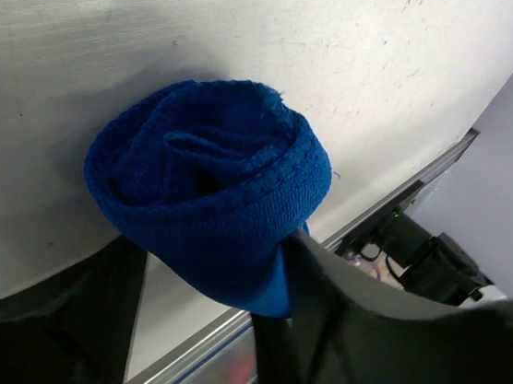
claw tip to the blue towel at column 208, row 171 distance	56 millimeters.
